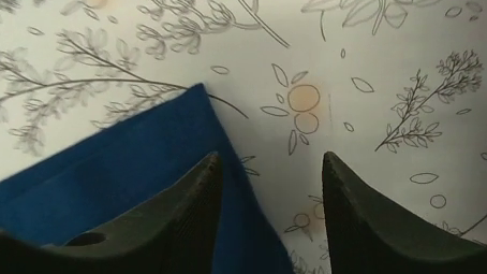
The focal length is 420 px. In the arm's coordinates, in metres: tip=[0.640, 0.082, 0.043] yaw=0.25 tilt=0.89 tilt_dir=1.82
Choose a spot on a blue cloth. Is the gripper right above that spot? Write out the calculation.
Blue cloth: pixel (92, 182)
Going straight down, the gripper lands at: (272, 154)
Offset right in the image ≈ -0.072 m
Offset up in the image ≈ -0.012 m
Image right, in the arm's axes = (cos(yaw), sin(yaw)) = (cos(0.25), sin(0.25)) = (0.969, 0.247)
Image up, in the arm's axes = (-sin(yaw), cos(yaw)) = (-0.247, 0.969)
Move = offset right × image right + offset up × image up = -0.072 × (0.969, 0.247) + (-0.012) × (-0.247, 0.969) = (-0.067, -0.029) m
Target = tip + move = (0.640, 0.082) + (-0.067, -0.029) = (0.573, 0.053) m
Distance to move = √((-0.067)² + (-0.029)²) = 0.073 m
Lined up (within 0.02 m)? 0.073 ≥ 0.02, so no
